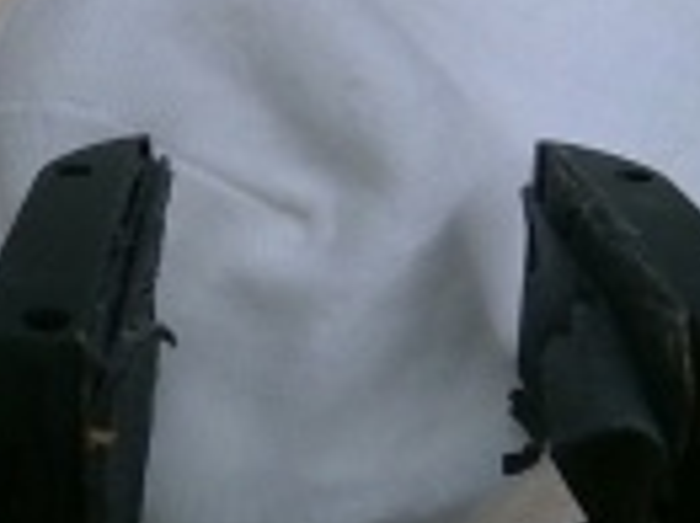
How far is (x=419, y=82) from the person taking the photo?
110mm

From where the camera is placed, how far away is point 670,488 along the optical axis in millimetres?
71

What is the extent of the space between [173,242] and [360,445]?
0.077 feet

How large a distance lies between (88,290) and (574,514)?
2.34 inches

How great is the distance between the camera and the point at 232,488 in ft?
0.314

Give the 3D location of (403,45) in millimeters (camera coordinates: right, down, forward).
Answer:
(5, -21, 113)

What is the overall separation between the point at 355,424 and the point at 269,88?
0.032 meters

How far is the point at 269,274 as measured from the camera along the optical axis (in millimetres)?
101

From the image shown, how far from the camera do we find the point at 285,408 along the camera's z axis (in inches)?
3.86

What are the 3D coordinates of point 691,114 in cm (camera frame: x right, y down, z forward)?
(3.8, -1.7, 13.4)

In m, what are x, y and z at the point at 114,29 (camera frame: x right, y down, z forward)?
(-0.022, -0.022, 0.107)

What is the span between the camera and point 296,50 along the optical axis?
10.7 centimetres

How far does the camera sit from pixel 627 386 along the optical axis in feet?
0.248

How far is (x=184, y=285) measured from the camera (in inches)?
3.93

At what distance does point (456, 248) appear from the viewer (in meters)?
0.104
